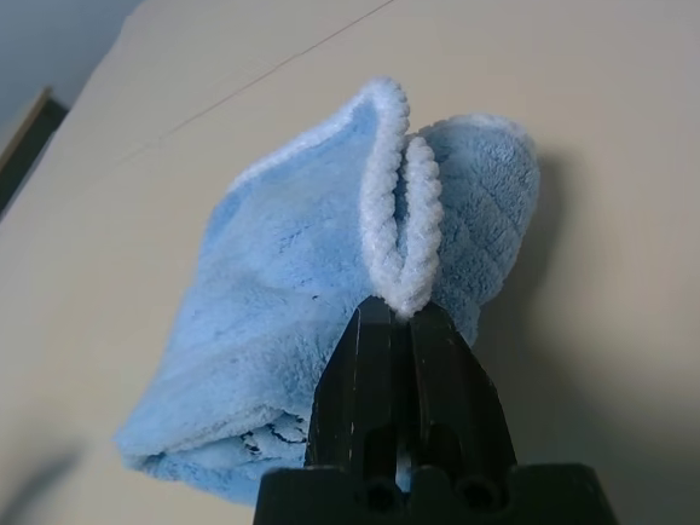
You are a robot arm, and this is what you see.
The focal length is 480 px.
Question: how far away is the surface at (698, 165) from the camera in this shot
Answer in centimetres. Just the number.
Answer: 15.0

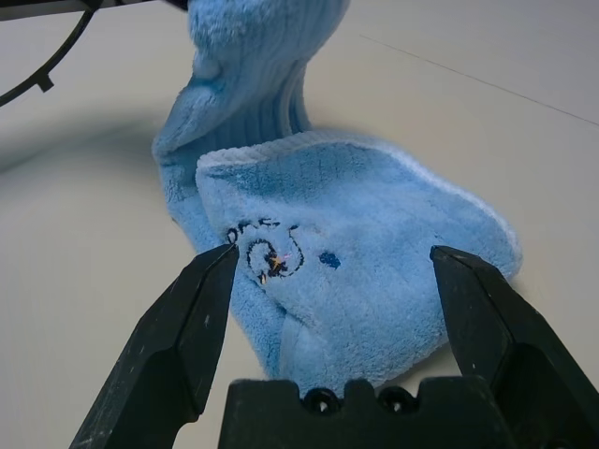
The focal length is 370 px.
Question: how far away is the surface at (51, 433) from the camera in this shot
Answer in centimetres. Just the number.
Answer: 15.1

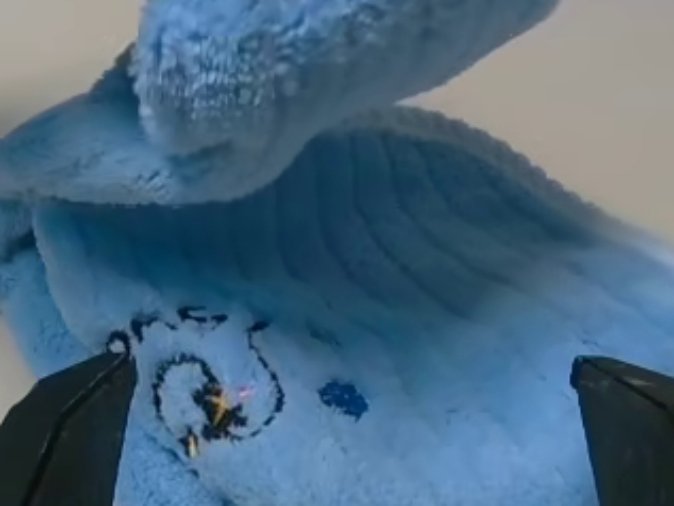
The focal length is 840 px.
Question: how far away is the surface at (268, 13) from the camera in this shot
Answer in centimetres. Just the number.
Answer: 14.6

